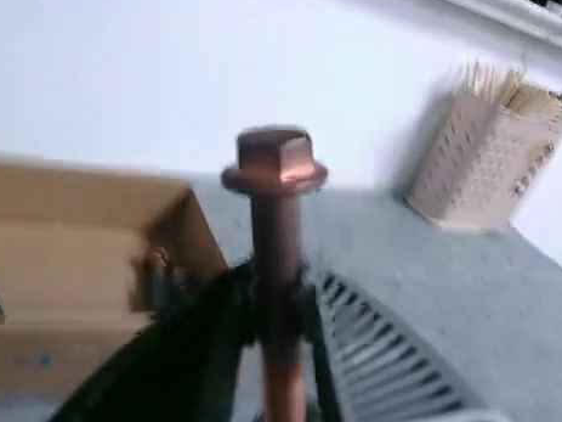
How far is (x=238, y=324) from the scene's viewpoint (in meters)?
0.11

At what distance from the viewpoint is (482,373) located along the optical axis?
44.0 centimetres

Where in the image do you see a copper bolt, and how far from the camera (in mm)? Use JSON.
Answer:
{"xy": [274, 215], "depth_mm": 108}

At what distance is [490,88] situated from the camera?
663 millimetres

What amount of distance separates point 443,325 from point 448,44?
12.31 inches

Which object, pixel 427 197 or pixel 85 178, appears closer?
pixel 85 178

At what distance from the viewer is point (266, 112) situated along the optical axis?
1.805 feet

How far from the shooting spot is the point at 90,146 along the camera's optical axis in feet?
1.61

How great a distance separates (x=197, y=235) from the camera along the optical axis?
402 mm

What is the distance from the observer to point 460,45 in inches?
24.04

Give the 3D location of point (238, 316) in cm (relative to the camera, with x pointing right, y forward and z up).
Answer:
(-0.9, 11.3, -2.2)

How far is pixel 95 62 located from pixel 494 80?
466 millimetres

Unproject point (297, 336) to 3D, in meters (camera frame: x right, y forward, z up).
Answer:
(0.004, 0.121, -0.027)

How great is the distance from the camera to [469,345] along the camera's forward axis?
468mm

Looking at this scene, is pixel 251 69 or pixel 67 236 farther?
pixel 251 69

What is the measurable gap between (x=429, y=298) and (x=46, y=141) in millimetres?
368

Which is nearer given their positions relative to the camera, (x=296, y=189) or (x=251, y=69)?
(x=296, y=189)

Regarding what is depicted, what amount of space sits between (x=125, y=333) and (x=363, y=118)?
0.40 metres
